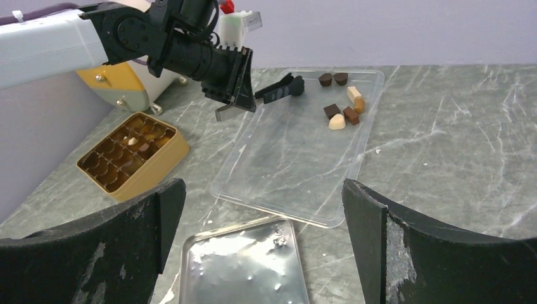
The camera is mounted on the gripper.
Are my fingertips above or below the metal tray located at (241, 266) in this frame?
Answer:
Above.
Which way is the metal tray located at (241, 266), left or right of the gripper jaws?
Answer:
Left.
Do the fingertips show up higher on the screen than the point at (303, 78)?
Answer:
No.
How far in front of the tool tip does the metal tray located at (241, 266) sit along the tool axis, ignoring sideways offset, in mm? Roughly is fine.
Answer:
50 millimetres.
